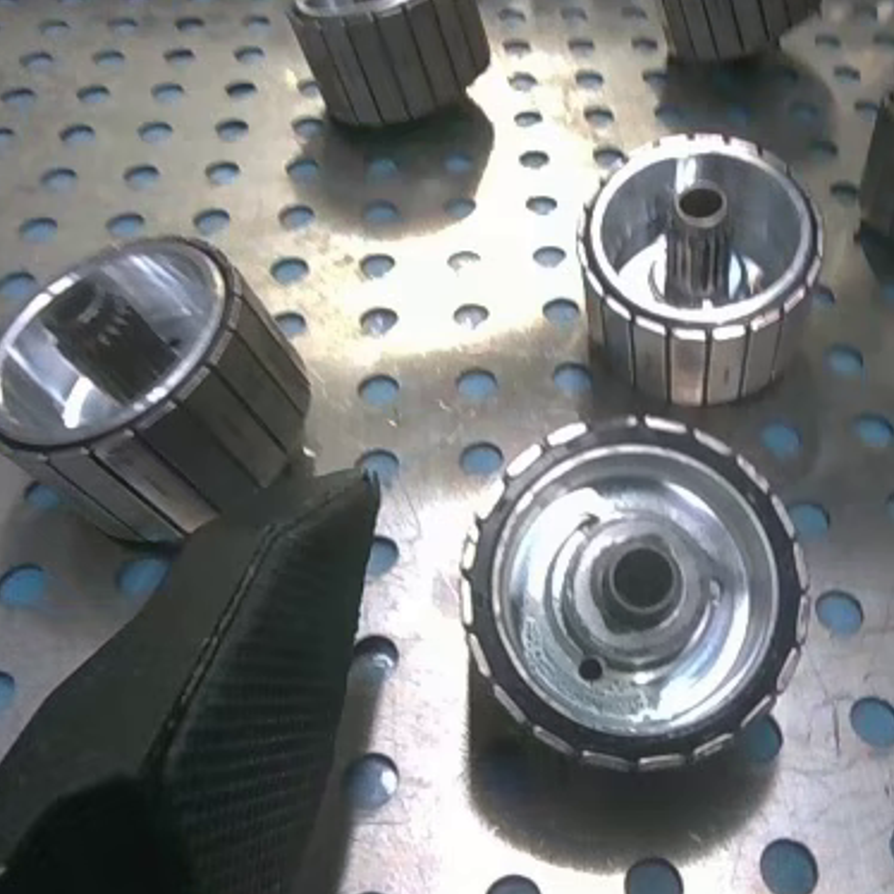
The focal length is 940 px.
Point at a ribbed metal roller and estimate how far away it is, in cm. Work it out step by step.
Position in the image: (144, 390)
Edges: (32, 474), (263, 308)
Apparent size = sqrt((263 - 32)**2 + (474 - 308)**2) = 284 px
True size ~ 3.4 cm
Depth = focal length * true size / apparent size = 940 * 3.4 / 284 = 11.3 cm
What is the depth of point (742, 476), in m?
0.109
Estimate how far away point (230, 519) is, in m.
0.085
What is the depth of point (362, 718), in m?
0.110
